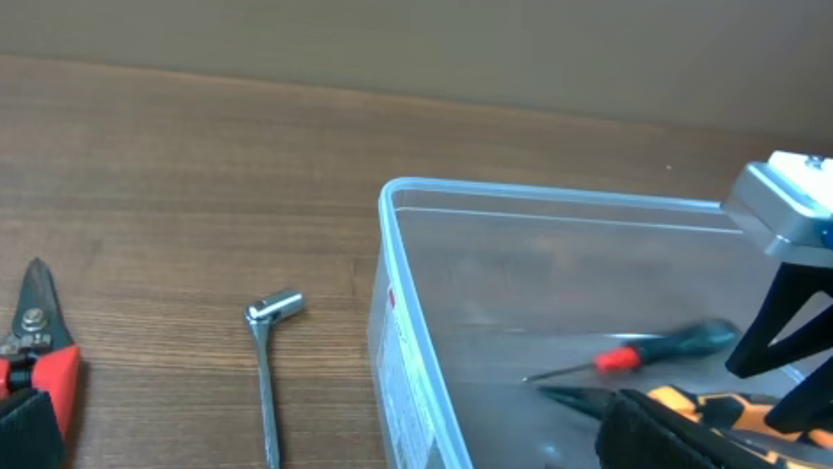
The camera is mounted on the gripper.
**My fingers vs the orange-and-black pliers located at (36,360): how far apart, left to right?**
Left 14.2 cm.

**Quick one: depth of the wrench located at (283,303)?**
32.8 cm.

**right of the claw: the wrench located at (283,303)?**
No.

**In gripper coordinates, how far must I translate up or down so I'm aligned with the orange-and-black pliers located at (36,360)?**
Down 11.1 cm.

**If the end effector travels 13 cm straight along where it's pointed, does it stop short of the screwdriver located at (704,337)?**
Yes.

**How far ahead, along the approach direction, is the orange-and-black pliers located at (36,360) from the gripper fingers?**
14.4 cm.

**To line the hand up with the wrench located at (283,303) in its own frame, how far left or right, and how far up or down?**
Left 2.8 cm and down 11.7 cm.

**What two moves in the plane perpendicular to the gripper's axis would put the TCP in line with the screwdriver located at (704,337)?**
Right 23.7 cm and down 15.8 cm.

